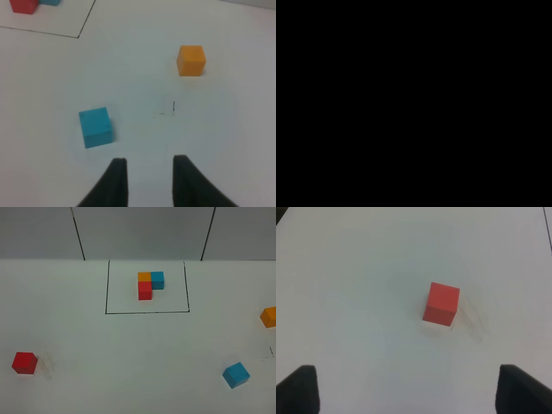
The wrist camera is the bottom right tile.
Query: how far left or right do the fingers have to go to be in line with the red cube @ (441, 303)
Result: right 5.8 centimetres
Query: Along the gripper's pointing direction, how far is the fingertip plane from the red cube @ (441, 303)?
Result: 22.9 centimetres
